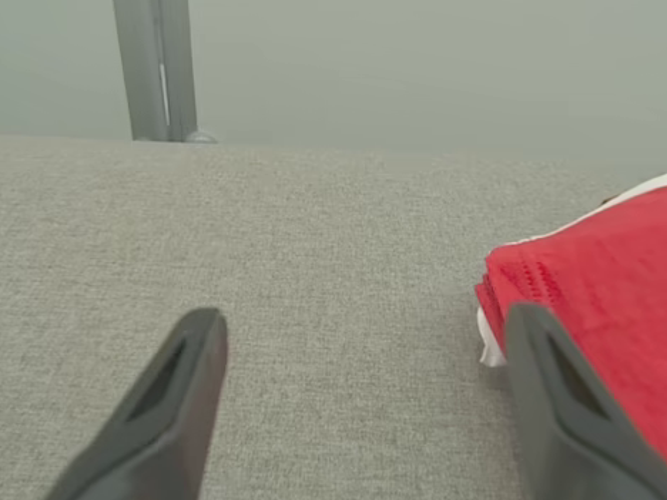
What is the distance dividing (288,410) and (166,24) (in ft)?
1.772

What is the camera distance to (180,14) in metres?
0.681

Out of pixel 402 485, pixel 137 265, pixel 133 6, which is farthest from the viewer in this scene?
pixel 133 6

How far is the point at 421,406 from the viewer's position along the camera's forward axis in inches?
9.90

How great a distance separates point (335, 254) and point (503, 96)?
45.2 cm

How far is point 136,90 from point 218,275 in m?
0.470

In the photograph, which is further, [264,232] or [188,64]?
[188,64]

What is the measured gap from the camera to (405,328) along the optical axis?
0.288 metres

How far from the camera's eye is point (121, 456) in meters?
0.080

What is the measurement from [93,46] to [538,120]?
17.97 inches

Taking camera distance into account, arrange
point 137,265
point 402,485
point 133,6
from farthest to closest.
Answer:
point 133,6, point 137,265, point 402,485

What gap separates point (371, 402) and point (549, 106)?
55.2cm

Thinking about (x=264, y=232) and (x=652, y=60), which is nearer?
(x=264, y=232)

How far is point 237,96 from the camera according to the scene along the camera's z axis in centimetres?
73.6

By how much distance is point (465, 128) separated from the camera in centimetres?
74.2

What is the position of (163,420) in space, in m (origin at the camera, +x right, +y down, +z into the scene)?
(-0.021, 0.021, 0.086)

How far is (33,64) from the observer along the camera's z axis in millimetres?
706

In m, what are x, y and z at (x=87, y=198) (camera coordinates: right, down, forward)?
(-0.128, -0.026, 0.363)

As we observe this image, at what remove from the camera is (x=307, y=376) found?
10.24 inches

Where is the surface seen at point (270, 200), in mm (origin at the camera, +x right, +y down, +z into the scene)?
(-34, -26, 373)

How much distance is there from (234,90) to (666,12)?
0.428 m

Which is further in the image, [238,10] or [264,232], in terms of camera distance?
[238,10]

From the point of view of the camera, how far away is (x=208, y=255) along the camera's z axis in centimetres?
32.3
